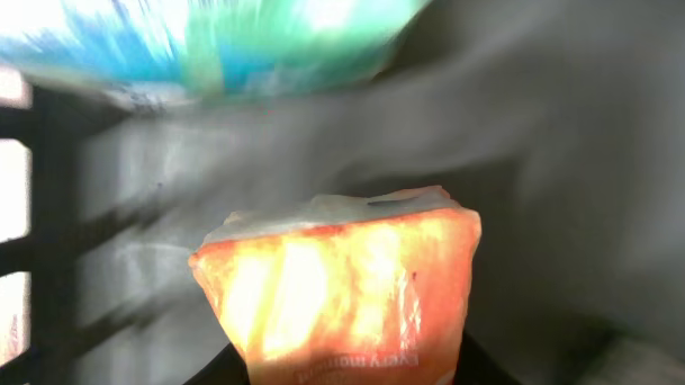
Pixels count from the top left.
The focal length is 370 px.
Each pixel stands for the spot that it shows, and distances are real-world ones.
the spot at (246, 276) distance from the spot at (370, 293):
22 mm.
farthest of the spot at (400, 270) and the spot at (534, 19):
The spot at (534, 19).
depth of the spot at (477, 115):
114 mm.
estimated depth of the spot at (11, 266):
109 mm.
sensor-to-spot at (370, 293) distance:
61 mm.
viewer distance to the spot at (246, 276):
64 mm.
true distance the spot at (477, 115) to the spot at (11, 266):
148 mm.
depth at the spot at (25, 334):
117 mm.
